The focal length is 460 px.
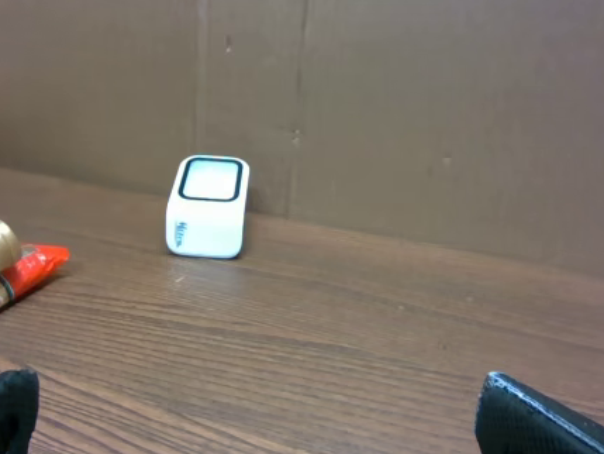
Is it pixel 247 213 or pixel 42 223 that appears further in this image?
pixel 247 213

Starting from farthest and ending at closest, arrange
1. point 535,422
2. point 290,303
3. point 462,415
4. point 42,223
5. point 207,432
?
point 42,223 → point 290,303 → point 462,415 → point 207,432 → point 535,422

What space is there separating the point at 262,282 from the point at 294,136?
0.23m

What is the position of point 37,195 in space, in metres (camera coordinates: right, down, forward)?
(-0.402, -0.048, 0.654)

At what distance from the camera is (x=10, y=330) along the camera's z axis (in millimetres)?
374

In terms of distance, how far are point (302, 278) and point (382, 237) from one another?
0.556 feet

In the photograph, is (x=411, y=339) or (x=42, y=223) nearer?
(x=411, y=339)

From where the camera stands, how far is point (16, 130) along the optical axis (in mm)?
746

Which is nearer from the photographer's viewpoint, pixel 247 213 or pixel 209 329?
pixel 209 329

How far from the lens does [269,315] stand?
440mm

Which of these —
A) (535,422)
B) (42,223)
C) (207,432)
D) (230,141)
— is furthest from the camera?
(230,141)

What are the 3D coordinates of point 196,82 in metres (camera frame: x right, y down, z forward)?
(-0.149, -0.203, 0.630)

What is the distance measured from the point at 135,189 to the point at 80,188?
8.7cm

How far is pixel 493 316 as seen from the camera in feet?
1.58

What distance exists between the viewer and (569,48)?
51.3cm

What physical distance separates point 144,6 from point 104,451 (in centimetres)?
56.3

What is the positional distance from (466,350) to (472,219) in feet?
0.74

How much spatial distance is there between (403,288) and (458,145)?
0.634 feet

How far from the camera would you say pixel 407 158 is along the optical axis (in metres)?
0.60

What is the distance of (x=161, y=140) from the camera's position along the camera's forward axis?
2.222 ft

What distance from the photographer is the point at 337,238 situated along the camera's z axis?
0.62m

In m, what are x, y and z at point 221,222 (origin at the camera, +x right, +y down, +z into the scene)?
(-0.092, -0.006, 0.514)

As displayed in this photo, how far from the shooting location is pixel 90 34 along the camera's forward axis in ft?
2.11
